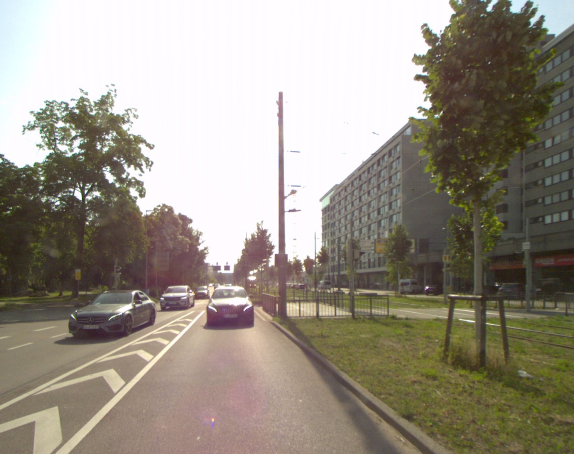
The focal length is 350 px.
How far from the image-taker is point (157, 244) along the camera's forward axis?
38.9 m

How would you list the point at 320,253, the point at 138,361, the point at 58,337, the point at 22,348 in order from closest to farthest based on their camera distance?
1. the point at 138,361
2. the point at 22,348
3. the point at 58,337
4. the point at 320,253

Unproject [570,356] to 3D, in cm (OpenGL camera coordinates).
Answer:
(603, -289, -848)

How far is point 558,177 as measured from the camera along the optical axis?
6138 centimetres

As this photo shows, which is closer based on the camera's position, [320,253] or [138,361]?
[138,361]

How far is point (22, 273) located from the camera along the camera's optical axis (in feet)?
157

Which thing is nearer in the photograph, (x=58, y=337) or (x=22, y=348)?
(x=22, y=348)

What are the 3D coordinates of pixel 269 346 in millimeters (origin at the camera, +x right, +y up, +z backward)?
(-487, -3067, -8811)

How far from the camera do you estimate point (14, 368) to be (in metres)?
6.19

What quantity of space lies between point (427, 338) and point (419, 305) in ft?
43.5

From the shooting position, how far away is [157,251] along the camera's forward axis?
142ft

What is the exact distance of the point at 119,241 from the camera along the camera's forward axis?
2713cm

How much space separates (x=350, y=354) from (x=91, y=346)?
22.8ft

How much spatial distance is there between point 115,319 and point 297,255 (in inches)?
2555

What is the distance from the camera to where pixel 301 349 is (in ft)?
25.3

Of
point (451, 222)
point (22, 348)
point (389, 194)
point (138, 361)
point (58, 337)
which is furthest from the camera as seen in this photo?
point (389, 194)

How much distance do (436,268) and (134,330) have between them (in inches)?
2882

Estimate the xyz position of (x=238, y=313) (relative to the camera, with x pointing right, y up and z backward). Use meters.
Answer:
(-1.89, -3.26, -12.91)

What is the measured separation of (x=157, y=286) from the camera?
34.9m

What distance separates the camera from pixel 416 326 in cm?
1307

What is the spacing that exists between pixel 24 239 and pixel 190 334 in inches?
742

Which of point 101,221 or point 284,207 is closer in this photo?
point 284,207

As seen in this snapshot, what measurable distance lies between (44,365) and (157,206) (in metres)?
39.6
